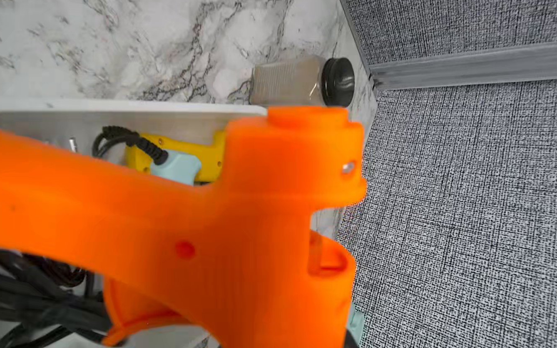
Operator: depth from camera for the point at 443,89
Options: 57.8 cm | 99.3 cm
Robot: 57.8 cm
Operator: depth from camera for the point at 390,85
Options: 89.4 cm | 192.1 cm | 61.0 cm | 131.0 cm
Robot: 61.0 cm
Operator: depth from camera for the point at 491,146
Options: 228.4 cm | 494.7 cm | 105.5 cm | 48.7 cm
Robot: 48.7 cm
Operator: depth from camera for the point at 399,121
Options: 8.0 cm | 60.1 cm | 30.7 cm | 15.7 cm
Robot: 60.1 cm
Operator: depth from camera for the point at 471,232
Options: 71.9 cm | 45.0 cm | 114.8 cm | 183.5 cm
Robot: 45.0 cm
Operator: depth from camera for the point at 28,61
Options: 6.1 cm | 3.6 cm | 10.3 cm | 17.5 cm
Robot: 17.5 cm
